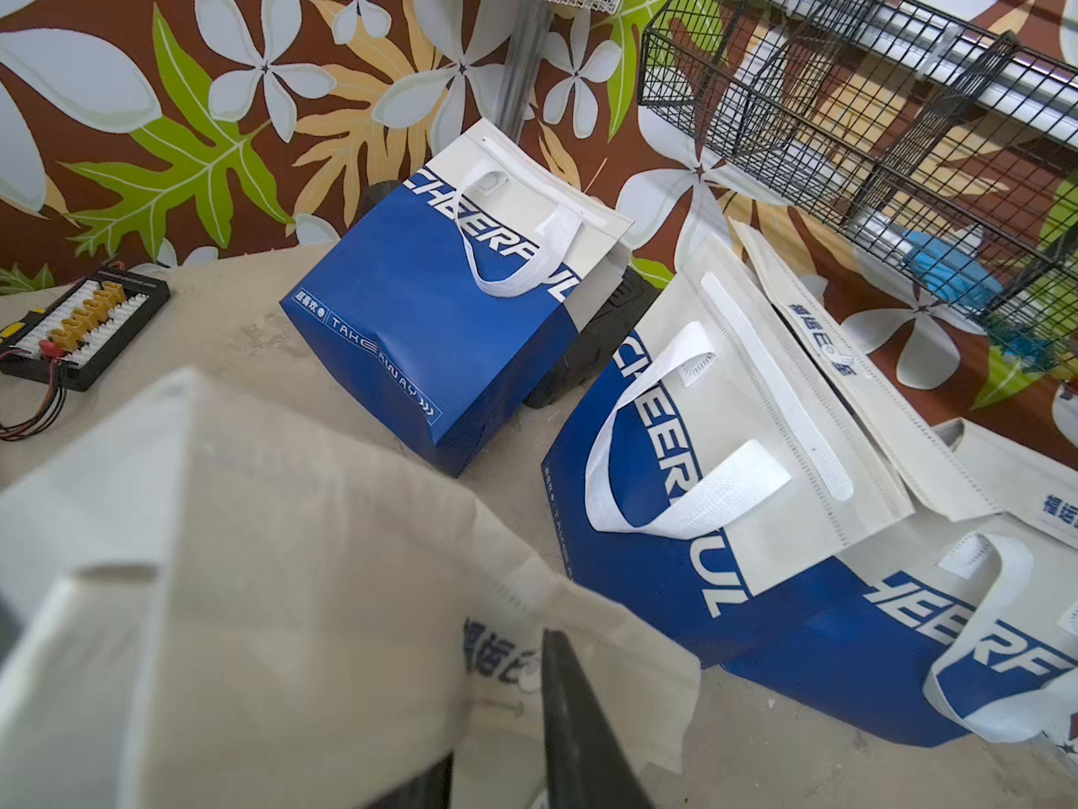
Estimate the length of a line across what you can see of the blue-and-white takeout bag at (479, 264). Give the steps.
Actual size ≈ 27.6 cm
Endpoints: (359, 400), (557, 178)
Apparent size = √((557 - 359)² + (400 - 178)²) = 297 px
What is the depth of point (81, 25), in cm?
38.9
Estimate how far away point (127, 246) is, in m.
0.526
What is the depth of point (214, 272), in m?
0.535
